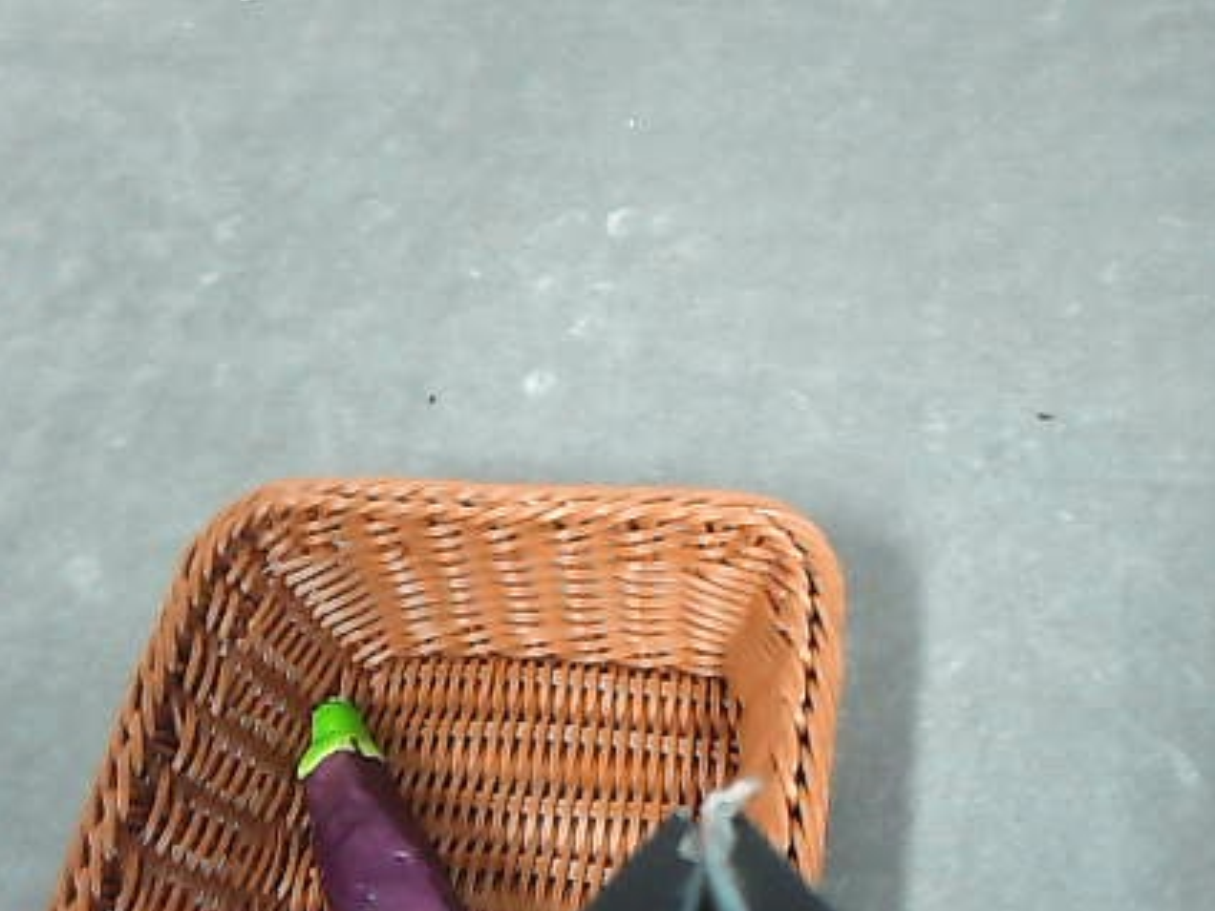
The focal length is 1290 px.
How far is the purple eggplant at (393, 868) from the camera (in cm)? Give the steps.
Physical span ≈ 2.9 cm
Opposite edges: (328, 901), (431, 850)
Span in the image = √((431 − 328)² + (901 − 850)²) = 115 px
Depth = focal length × physical span / span in the image = 1290 × 2.9 / 115 = 32.5 cm
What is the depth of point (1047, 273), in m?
0.475
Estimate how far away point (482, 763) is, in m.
0.394
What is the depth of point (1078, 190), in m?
0.493
